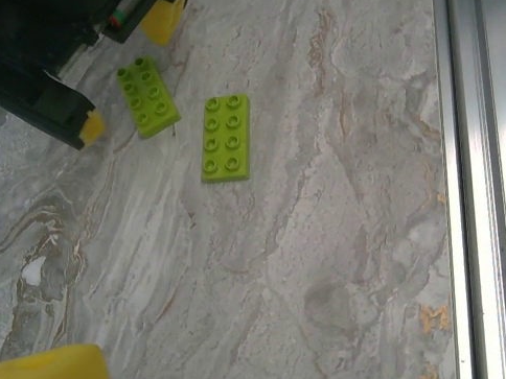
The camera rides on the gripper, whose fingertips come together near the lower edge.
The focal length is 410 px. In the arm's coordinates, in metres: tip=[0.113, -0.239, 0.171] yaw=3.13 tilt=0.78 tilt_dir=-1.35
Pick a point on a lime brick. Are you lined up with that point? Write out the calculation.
Lime brick: at (154, 110)
Going straight down, the gripper lands at: (366, 353)
Error right in the image ~ -0.149 m
Error up in the image ~ 0.173 m
Image right, in the arm's axes = (cos(yaw), sin(yaw)) = (cos(3.13), sin(3.13)) = (-1.000, 0.012)
Image up, in the arm's axes = (-sin(yaw), cos(yaw)) = (-0.012, -1.000)
Move = error right * image right + error up * image up = -0.149 * (-1.000, 0.012) + 0.173 * (-0.012, -1.000) = (0.147, -0.175) m
Target = tip + move = (0.113, -0.239) + (0.147, -0.175) = (0.260, -0.414) m
Distance to move = sqrt(0.147**2 + (-0.175)**2) = 0.229 m
Lined up (within 0.02 m)? 0.229 >= 0.02, so no
